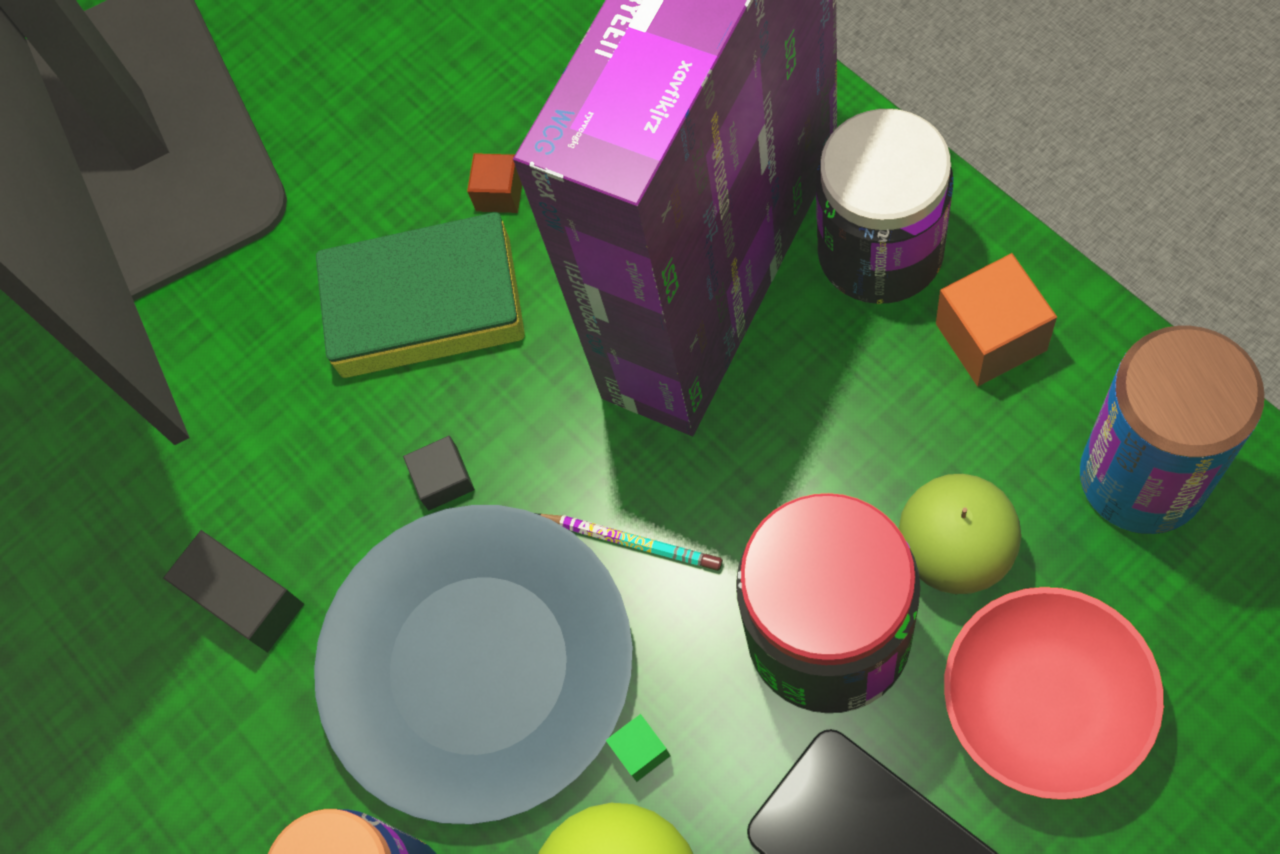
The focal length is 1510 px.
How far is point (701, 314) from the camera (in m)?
0.76
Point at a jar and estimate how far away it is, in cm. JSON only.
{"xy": [883, 205], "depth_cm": 77.5}
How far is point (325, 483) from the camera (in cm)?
86.3
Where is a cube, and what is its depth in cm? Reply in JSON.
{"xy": [638, 747], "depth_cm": 76.3}
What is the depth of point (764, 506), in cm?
82.6
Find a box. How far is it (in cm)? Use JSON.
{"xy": [234, 591], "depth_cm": 81.2}
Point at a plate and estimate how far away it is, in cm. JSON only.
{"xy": [473, 664], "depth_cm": 80.8}
